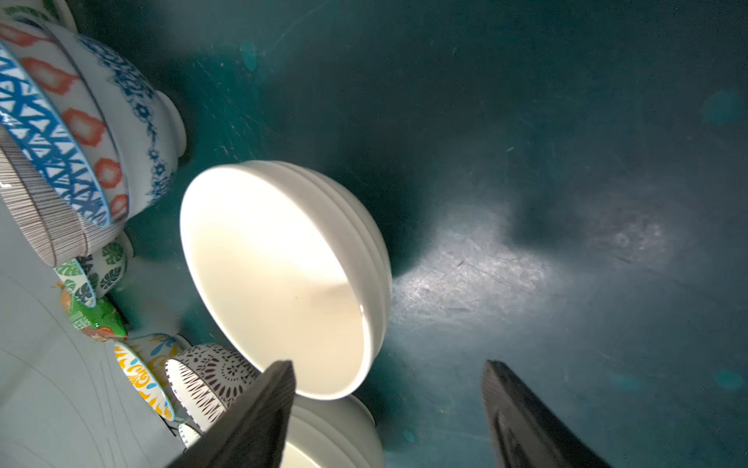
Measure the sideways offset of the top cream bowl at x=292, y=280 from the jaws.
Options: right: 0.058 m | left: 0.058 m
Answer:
left: 0.058 m
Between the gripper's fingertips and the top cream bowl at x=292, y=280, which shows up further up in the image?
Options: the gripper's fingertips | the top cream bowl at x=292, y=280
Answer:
the top cream bowl at x=292, y=280
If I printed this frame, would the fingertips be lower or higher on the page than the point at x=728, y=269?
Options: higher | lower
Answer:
lower
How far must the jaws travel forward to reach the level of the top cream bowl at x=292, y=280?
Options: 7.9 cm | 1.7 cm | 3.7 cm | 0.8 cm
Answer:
7.9 cm
